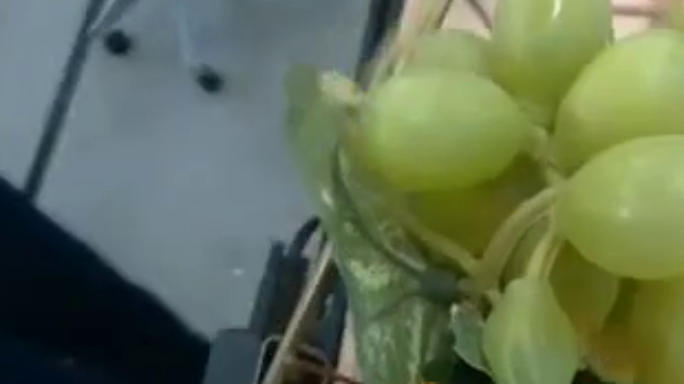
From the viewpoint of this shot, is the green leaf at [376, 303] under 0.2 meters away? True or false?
True
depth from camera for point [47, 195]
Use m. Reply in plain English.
Maybe 1.691 meters.
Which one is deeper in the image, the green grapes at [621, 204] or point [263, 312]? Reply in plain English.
I think point [263, 312].
